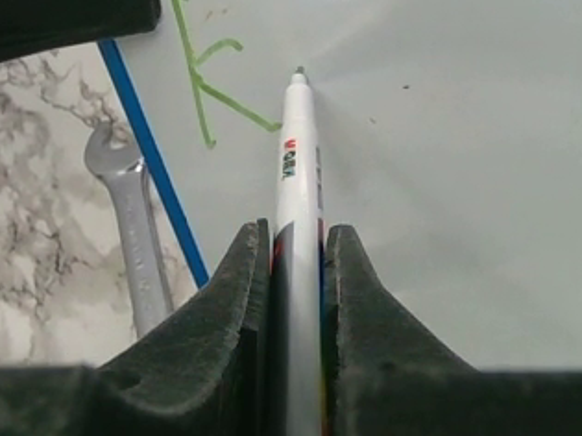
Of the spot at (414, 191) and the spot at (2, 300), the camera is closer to the spot at (414, 191).
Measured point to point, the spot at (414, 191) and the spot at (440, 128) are 2.3 centimetres apart.
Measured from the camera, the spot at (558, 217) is 20.7 centimetres away.
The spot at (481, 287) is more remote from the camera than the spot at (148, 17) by 3.4 centimetres.
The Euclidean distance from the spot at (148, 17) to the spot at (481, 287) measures 12.9 centimetres.
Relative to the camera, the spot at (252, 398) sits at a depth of 9.1 centimetres.
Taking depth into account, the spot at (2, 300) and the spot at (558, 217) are 32.0 centimetres apart.
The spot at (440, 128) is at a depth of 19.8 centimetres.
